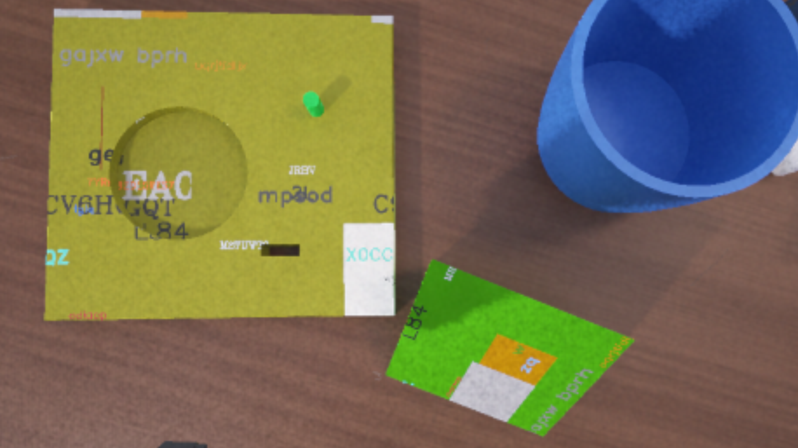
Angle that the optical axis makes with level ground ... 81°
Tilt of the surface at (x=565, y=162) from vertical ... 5°
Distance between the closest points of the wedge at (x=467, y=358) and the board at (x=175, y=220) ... 0.5 cm
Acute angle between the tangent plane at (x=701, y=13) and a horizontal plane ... 87°
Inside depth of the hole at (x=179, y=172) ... 0.5 cm
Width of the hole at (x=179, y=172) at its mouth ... 5.1 cm
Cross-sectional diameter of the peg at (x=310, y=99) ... 0.6 cm
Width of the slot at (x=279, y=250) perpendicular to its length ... 0.5 cm
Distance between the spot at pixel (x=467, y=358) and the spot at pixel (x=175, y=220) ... 12.4 cm
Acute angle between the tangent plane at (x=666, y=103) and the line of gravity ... 90°
